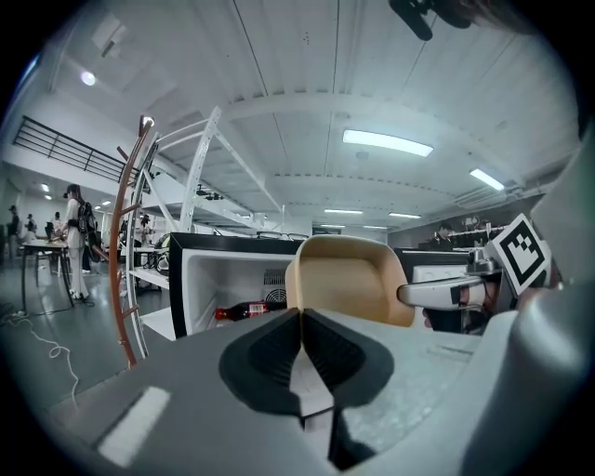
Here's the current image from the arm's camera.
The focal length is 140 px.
Roughly how far is the red bottle at column 246, row 310 from the spot at column 284, row 147 in the actual scene? Use cm. Reply in plain English. Straight line: 251 centimetres.
Estimate the distance between the camera and the spot at column 307, row 222. Use cm. Reply in plain English. Around 483 centimetres.
